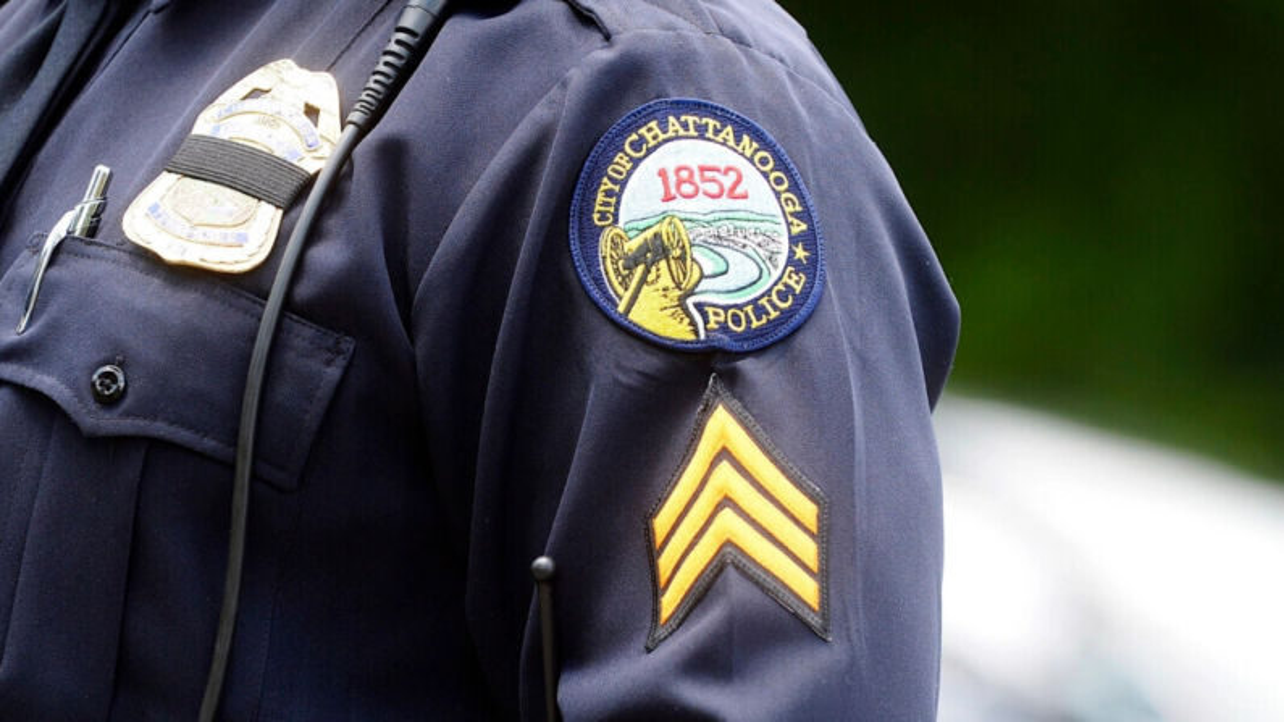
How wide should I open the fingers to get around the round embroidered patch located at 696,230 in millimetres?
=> approx. 87 millimetres
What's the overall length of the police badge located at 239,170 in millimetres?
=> approx. 84 millimetres
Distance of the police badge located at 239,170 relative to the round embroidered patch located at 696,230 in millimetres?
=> approx. 161 millimetres
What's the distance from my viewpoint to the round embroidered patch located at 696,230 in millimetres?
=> approx. 733 millimetres
